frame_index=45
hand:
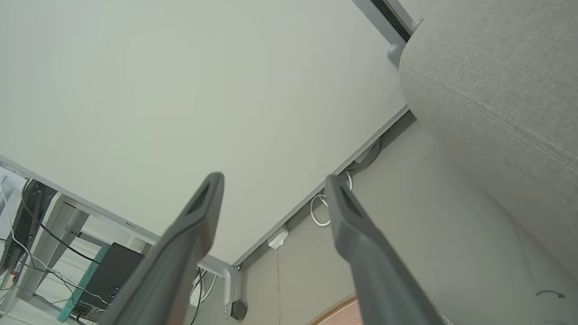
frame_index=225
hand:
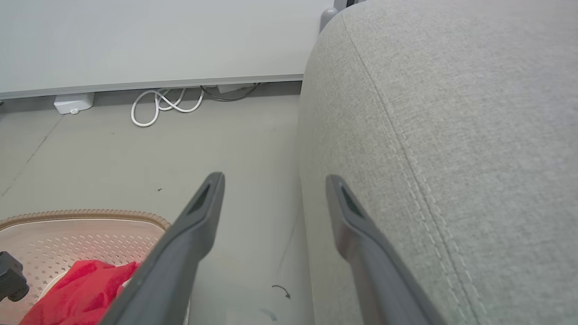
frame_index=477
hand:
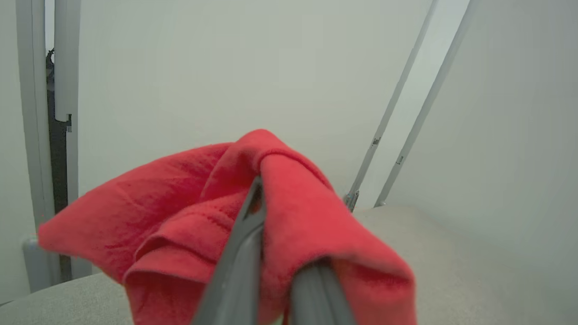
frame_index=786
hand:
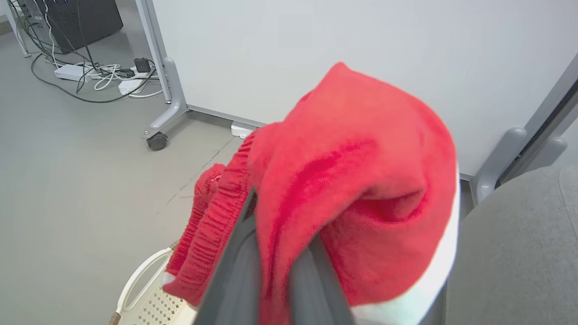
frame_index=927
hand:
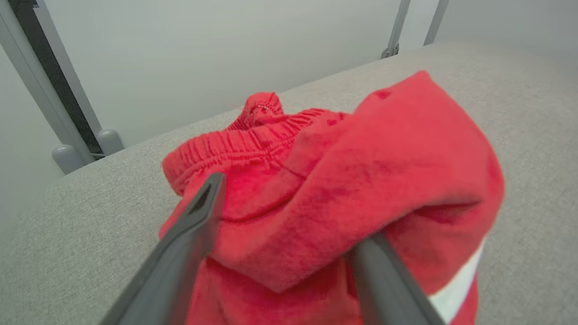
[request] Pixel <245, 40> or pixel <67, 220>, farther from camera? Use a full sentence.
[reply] Between pixel <67, 220> and pixel <245, 40>, the one that lies farther from the camera is pixel <245, 40>.
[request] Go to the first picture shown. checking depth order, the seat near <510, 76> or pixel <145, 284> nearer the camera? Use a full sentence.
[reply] The nearer to the camera, of the seat near <510, 76> and pixel <145, 284>, is pixel <145, 284>.
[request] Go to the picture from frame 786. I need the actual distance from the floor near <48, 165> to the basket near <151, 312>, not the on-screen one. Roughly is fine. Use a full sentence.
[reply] The distance from the floor near <48, 165> to the basket near <151, 312> is 69 cm.
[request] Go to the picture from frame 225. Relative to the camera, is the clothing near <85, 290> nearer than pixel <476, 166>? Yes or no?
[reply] No.
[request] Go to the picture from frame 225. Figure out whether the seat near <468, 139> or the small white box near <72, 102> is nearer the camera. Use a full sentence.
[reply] Of the small white box near <72, 102> and the seat near <468, 139>, the camera is closer to the seat.
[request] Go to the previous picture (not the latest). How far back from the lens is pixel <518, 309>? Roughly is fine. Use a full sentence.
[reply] The photo places pixel <518, 309> at a depth of 25 cm.
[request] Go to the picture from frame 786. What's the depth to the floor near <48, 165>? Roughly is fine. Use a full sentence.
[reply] The depth of the floor near <48, 165> is 77 cm.
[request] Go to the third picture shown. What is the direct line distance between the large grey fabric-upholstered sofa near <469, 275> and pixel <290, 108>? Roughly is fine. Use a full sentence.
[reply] A string stretched from the large grey fabric-upholstered sofa near <469, 275> to pixel <290, 108> would measure 57 cm.
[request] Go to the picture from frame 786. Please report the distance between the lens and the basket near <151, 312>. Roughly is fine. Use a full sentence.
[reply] The scene depth at the basket near <151, 312> is 41 cm.
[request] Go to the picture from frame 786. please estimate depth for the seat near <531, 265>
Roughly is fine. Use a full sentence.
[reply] In camera coordinates, the seat near <531, 265> has a depth of 27 cm.
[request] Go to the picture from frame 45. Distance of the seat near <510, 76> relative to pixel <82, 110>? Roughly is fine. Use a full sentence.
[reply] The real-world distance between pixel <82, 110> and the seat near <510, 76> is approximately 87 cm.
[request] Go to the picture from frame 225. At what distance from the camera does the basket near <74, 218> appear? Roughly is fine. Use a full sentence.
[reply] The basket near <74, 218> appears at a camera distance of 32 cm.
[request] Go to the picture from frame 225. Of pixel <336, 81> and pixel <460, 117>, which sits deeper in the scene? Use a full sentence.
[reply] For pixel <336, 81> versus pixel <460, 117>, the deeper object is pixel <336, 81>.
